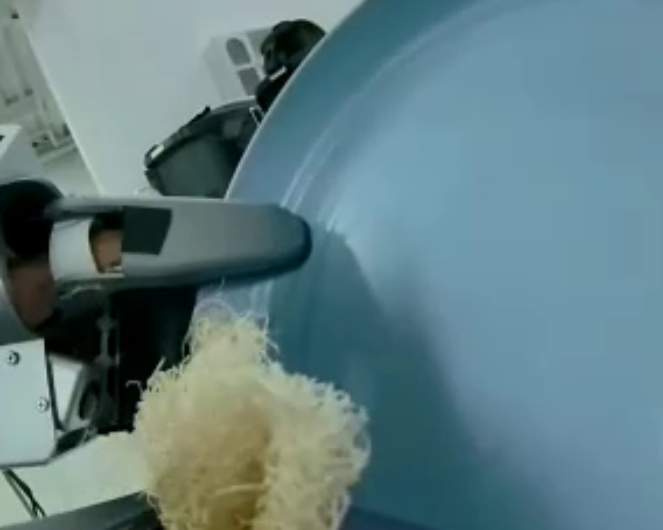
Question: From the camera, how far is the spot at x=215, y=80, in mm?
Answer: 2777 millimetres

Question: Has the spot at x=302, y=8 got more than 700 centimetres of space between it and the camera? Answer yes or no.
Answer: no

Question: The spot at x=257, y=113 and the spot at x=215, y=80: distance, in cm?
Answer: 160.9 centimetres

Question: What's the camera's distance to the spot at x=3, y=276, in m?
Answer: 0.088 metres

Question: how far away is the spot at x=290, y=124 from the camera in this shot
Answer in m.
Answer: 0.155 metres

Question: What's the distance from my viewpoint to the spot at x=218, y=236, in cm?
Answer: 12.8 centimetres

